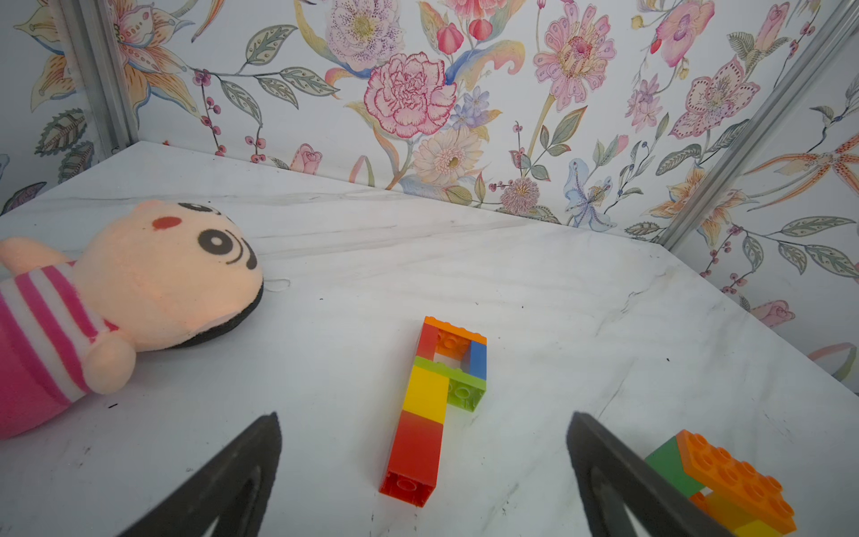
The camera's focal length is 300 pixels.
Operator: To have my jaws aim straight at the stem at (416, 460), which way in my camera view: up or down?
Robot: down
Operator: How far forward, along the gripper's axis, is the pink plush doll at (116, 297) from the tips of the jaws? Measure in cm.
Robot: 9.1
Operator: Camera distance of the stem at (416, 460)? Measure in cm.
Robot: 18.9
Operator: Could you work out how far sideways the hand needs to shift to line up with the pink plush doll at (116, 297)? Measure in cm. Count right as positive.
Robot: -18.8
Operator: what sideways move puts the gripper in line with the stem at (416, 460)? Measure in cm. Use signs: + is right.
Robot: -0.6
